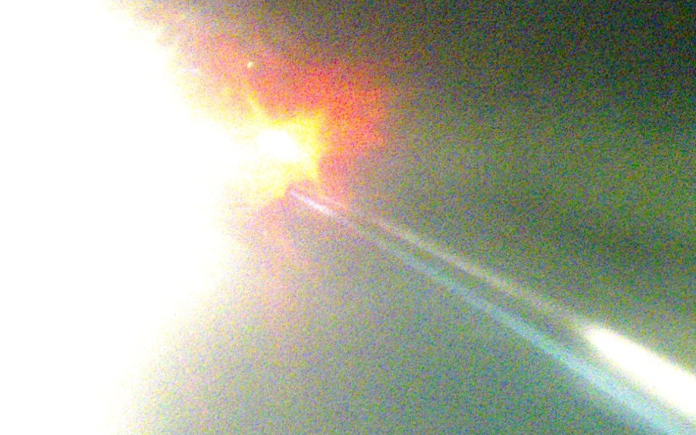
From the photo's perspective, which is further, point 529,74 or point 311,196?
point 529,74

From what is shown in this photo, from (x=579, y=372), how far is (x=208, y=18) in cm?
961

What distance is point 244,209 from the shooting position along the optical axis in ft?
76.1

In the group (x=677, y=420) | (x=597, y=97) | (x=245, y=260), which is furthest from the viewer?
(x=597, y=97)

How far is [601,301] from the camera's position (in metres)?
15.9

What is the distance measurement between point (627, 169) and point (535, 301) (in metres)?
12.5

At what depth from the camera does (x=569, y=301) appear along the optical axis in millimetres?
16116

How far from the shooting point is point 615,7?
133 ft

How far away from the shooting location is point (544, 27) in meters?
46.5

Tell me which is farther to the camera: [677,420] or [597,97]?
[597,97]

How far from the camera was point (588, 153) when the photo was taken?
1251 inches

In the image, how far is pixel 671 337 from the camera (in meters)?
13.7

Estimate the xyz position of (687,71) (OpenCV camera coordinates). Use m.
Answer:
(4.52, -1.94, 33.96)

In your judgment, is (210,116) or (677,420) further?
(210,116)

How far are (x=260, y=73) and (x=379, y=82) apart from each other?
43.0 inches

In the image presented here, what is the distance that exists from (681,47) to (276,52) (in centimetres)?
1485

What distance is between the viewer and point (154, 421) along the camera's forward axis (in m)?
11.4

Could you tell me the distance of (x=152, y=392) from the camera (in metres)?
13.0

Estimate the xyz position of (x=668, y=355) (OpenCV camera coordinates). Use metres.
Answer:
(1.72, 0.73, 13.68)

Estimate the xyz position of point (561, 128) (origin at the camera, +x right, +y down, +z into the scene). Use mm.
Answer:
(3004, -1250, 35901)

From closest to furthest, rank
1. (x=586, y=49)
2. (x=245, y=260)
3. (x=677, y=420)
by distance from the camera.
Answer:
1. (x=677, y=420)
2. (x=245, y=260)
3. (x=586, y=49)

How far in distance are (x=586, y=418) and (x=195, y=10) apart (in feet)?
39.0

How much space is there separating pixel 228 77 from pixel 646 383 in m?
10.6
